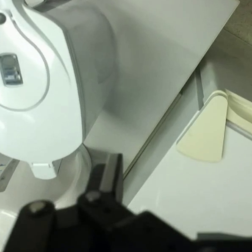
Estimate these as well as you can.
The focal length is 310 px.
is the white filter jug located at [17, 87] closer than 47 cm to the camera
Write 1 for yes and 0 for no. 1
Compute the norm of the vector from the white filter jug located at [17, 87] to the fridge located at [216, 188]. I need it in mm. Roughly 355 mm in a straight line.
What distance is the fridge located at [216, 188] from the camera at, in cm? 52.2 cm or so.
